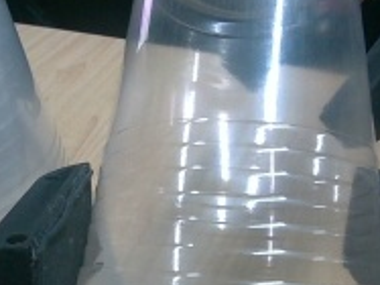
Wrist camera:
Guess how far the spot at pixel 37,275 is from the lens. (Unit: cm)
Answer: around 6.8 centimeters
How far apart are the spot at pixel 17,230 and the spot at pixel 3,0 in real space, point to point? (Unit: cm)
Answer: around 6.1 centimeters
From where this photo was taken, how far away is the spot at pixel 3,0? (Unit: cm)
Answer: around 10.7 centimeters
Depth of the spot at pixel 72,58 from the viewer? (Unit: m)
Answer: around 0.463 meters
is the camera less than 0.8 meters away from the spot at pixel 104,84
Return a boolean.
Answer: true
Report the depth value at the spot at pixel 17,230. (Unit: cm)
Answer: around 7.3 centimeters
